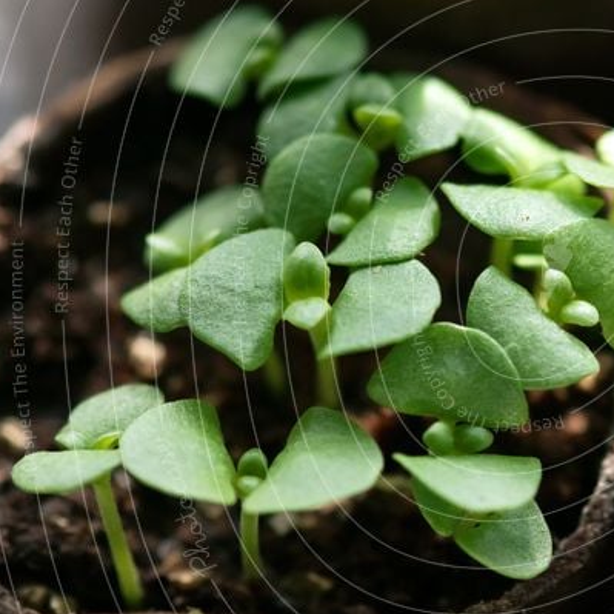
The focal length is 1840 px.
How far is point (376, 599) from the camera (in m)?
0.16
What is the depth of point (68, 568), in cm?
16.3
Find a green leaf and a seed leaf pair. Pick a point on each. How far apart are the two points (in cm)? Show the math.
Green leaf: pixel (517, 210), depth ≈ 15.3 cm
Seed leaf pair: pixel (214, 474), depth ≈ 14.3 cm
Gap in the image plane ≈ 3.2 cm
Depth gap = 15.3 − 14.3 = 1.0 cm
Distance = √(gap in the image plane² + depth gap²) = √(3.2² + 1.0²) = 3.4 cm
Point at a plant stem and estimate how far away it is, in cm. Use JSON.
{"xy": [119, 545], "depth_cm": 15.7}
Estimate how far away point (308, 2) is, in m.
0.19
